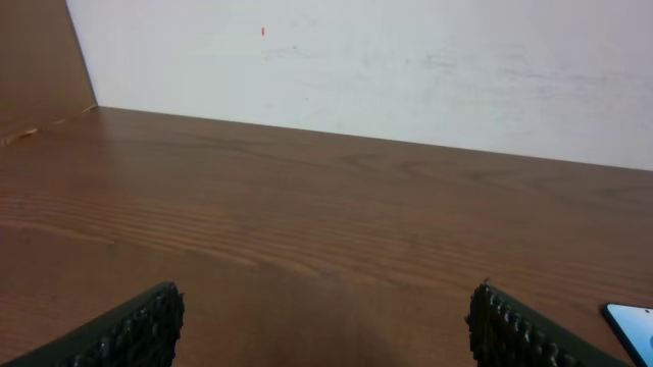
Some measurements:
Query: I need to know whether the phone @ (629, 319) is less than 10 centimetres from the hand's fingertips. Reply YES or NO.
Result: NO
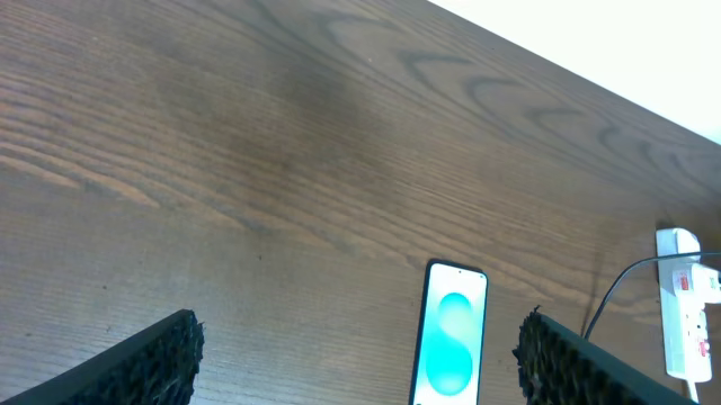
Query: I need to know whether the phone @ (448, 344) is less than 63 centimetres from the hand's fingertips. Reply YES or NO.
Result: YES
